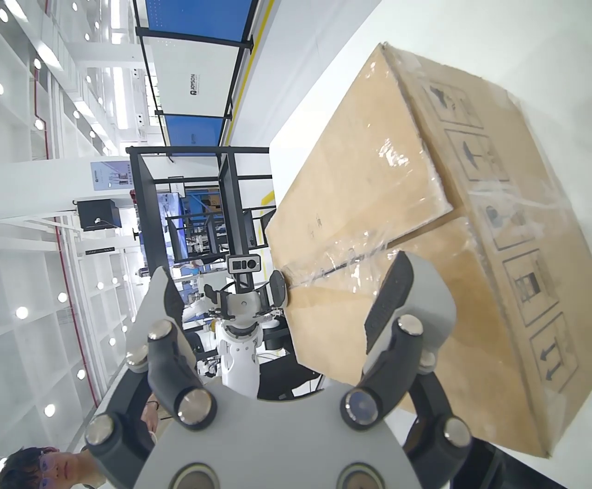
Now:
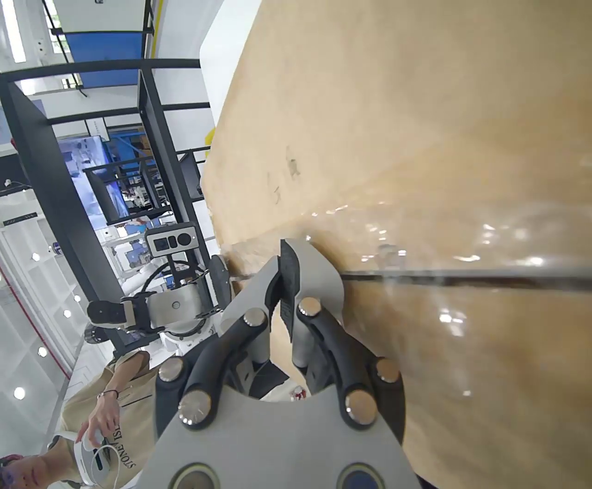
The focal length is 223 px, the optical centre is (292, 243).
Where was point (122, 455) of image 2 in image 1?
hidden
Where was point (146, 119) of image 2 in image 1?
[223, 184]
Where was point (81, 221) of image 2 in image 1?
[163, 254]
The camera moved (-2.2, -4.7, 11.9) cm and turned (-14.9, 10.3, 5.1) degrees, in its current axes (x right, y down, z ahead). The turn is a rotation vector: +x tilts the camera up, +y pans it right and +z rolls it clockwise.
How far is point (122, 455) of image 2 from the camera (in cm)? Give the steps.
Same point in image 1: hidden, so can't triangulate
Depth by eye ≈ 60.7 cm
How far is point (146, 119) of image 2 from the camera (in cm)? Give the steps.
Same point in image 1: (223, 184)
Lens distortion: too large to triangulate
Depth by eye ≈ 72.6 cm
